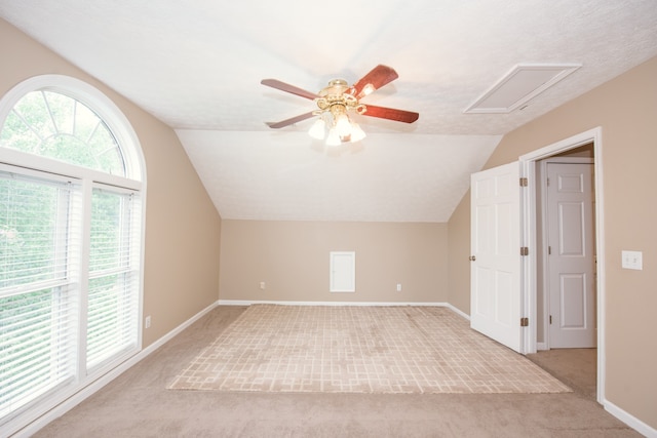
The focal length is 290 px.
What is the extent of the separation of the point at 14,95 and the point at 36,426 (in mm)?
2062

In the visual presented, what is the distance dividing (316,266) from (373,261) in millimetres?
966

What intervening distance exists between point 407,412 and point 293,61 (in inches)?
103

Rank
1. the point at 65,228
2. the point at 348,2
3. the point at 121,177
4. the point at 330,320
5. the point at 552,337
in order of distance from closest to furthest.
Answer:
the point at 348,2, the point at 65,228, the point at 121,177, the point at 552,337, the point at 330,320

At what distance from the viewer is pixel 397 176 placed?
413cm

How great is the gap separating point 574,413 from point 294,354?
2.33 meters

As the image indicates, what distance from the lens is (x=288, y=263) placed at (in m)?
4.89

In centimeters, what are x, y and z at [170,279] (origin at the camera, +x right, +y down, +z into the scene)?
(-184, 71, 334)

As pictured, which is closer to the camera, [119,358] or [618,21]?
[618,21]

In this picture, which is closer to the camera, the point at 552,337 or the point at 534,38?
the point at 534,38

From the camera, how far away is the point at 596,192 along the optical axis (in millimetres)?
2283

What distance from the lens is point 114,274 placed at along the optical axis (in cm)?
253

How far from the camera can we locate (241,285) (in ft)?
16.0

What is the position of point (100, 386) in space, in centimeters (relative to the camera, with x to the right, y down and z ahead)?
(-184, 135, 232)

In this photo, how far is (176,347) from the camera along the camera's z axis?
3.12 metres

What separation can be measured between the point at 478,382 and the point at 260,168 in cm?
346

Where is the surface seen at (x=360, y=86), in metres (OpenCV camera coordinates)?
(0.19, -0.77, 1.67)

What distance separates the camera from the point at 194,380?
8.03ft

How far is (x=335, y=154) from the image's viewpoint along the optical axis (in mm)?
3832

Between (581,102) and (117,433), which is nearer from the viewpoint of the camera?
(117,433)

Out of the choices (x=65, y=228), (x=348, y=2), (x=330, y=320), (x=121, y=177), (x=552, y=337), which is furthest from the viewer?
(x=330, y=320)

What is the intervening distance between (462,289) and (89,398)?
14.6 ft

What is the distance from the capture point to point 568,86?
7.54 ft
